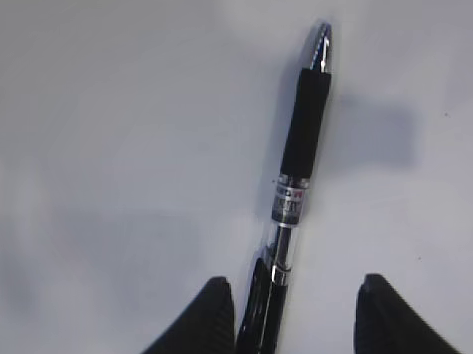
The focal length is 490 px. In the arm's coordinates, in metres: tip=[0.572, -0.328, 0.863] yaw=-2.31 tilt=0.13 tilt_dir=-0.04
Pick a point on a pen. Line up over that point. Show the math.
Pen: pixel (272, 268)
Spot straight below the gripper: (302, 201)
Gap right in the picture ~ -0.011 m
Gap up in the picture ~ -0.026 m
Picture right, in the arm's axes = (cos(yaw), sin(yaw)) = (cos(-2.31), sin(-2.31)) = (-0.674, -0.739)
Picture up, in the arm's axes = (-sin(yaw), cos(yaw)) = (0.739, -0.674)
Move = gap right * picture right + gap up * picture up = -0.011 * (-0.674, -0.739) + (-0.026) * (0.739, -0.674) = (-0.012, 0.026) m
Goal = tip + move = (0.572, -0.328) + (-0.012, 0.026) = (0.560, -0.302) m
Length of the move = sqrt((-0.012)**2 + 0.026**2) = 0.029 m
Lined up before moving (within 0.02 m)? 0.029 >= 0.02, so no
